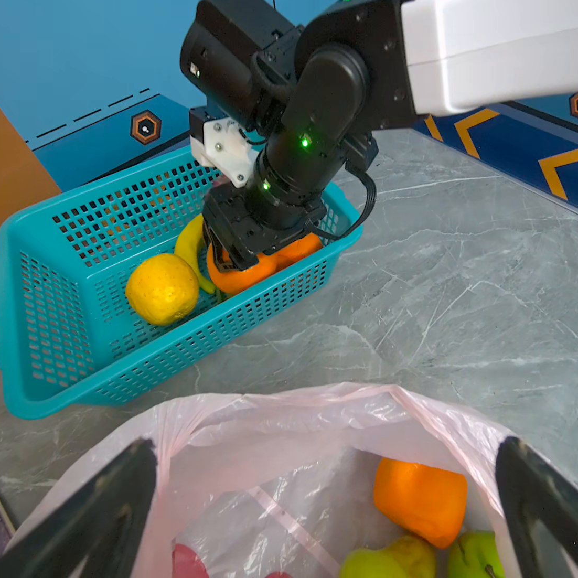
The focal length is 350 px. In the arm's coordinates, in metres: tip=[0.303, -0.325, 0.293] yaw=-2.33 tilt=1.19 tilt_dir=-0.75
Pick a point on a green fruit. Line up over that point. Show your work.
Green fruit: at (407, 559)
Going straight down, the gripper lands at: (331, 550)
Offset right in the image ≈ 0.058 m
Offset up in the image ≈ -0.009 m
Image right, in the arm's axes = (cos(yaw), sin(yaw)) = (cos(-2.33), sin(-2.33)) = (-0.688, -0.725)
Image up, in the arm's axes = (-sin(yaw), cos(yaw)) = (0.725, -0.688)
Move = offset right × image right + offset up × image up = 0.058 × (-0.688, -0.725) + (-0.009) × (0.725, -0.688) = (-0.046, -0.036) m
Target = tip + move = (0.303, -0.325) + (-0.046, -0.036) = (0.257, -0.361) m
Distance to move = √((-0.046)² + (-0.036)²) = 0.058 m
Already lined up (within 0.02 m)? 0.058 ≥ 0.02, so no
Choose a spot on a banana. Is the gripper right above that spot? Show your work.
Banana: at (190, 240)
Going straight down, the gripper lands at: (331, 550)
Offset right in the image ≈ -0.182 m
Offset up in the image ≈ 0.305 m
Image right, in the arm's axes = (cos(yaw), sin(yaw)) = (cos(-2.33), sin(-2.33)) = (-0.688, -0.725)
Image up, in the arm's axes = (-sin(yaw), cos(yaw)) = (0.725, -0.688)
Move = offset right × image right + offset up × image up = -0.182 × (-0.688, -0.725) + 0.305 × (0.725, -0.688) = (0.346, -0.078) m
Target = tip + move = (0.303, -0.325) + (0.346, -0.078) = (0.649, -0.403) m
Distance to move = √(0.346² + (-0.078)²) = 0.355 m
Lined up (within 0.02 m)? 0.355 ≥ 0.02, so no
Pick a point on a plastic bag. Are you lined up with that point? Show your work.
Plastic bag: at (246, 484)
Going straight down, the gripper lands at: (331, 550)
Offset right in the image ≈ -0.073 m
Offset up in the image ≈ 0.040 m
Image right, in the arm's axes = (cos(yaw), sin(yaw)) = (cos(-2.33), sin(-2.33)) = (-0.688, -0.725)
Image up, in the arm's axes = (-sin(yaw), cos(yaw)) = (0.725, -0.688)
Move = offset right × image right + offset up × image up = -0.073 × (-0.688, -0.725) + 0.040 × (0.725, -0.688) = (0.079, 0.025) m
Target = tip + move = (0.303, -0.325) + (0.079, 0.025) = (0.382, -0.300) m
Distance to move = √(0.079² + 0.025²) = 0.083 m
Lined up (within 0.02 m)? 0.083 ≥ 0.02, so no
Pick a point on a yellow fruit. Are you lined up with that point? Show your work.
Yellow fruit: at (162, 288)
Going straight down, the gripper lands at: (331, 550)
Offset right in the image ≈ -0.180 m
Offset up in the image ≈ 0.210 m
Image right, in the arm's axes = (cos(yaw), sin(yaw)) = (cos(-2.33), sin(-2.33)) = (-0.688, -0.725)
Image up, in the arm's axes = (-sin(yaw), cos(yaw)) = (0.725, -0.688)
Move = offset right × image right + offset up × image up = -0.180 × (-0.688, -0.725) + 0.210 × (0.725, -0.688) = (0.276, -0.014) m
Target = tip + move = (0.303, -0.325) + (0.276, -0.014) = (0.579, -0.339) m
Distance to move = √(0.276² + (-0.014)²) = 0.276 m
Lined up (within 0.02 m)? 0.276 ≥ 0.02, so no
